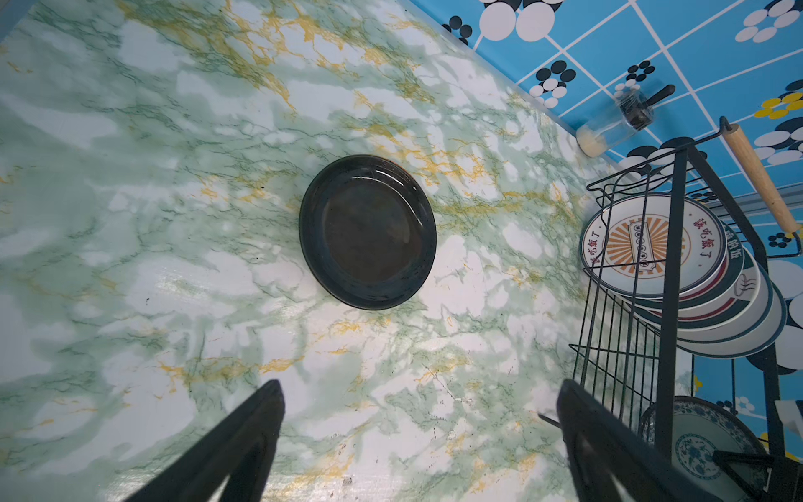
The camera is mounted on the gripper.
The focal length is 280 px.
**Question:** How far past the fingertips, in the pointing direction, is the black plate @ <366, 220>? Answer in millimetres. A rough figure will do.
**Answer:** 218 millimetres.

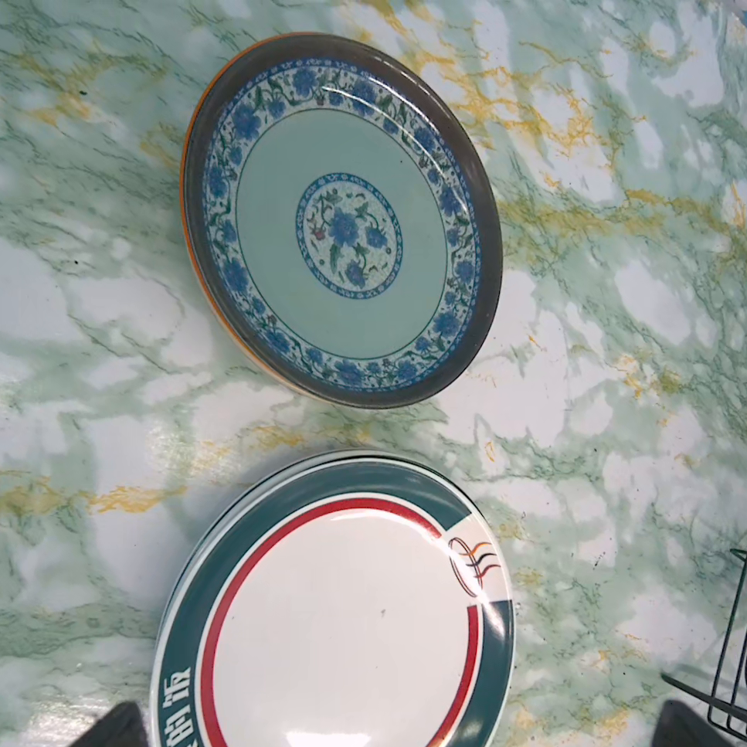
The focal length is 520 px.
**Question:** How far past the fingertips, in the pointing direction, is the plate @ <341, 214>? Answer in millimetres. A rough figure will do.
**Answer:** 192 millimetres.

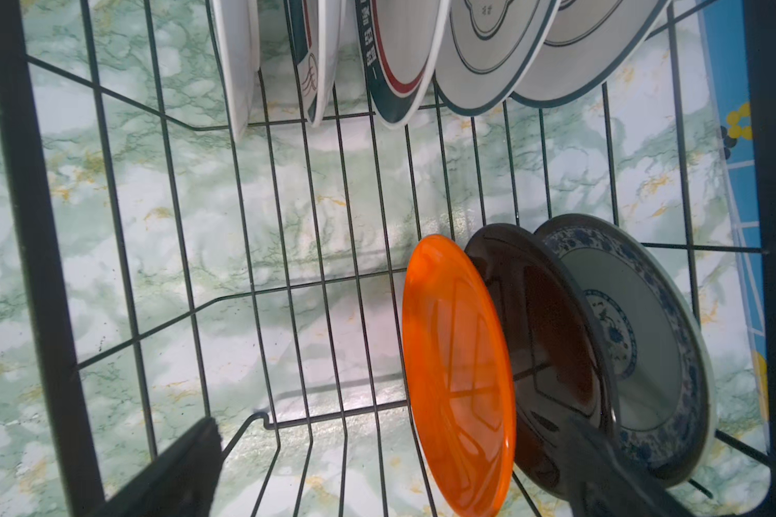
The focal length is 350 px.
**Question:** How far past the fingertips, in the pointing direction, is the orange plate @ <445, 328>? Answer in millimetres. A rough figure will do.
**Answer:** 101 millimetres.

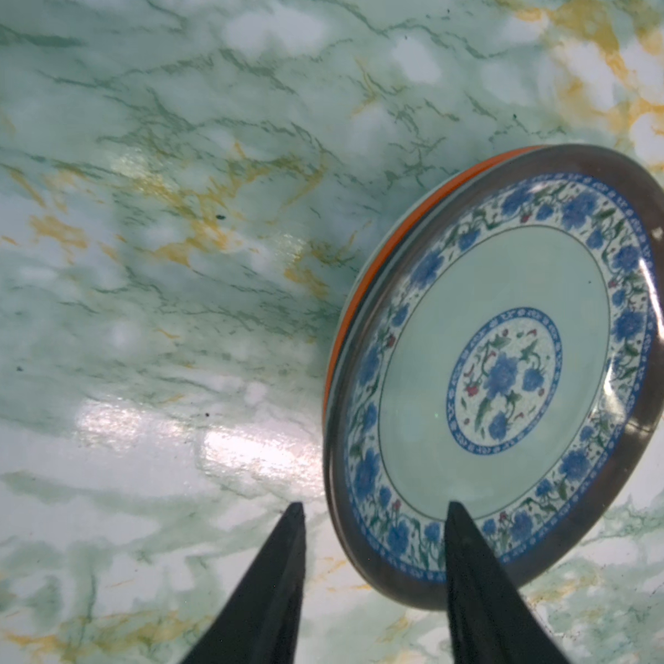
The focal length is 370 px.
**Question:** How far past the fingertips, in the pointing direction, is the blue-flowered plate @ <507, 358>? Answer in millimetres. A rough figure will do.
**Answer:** 57 millimetres.

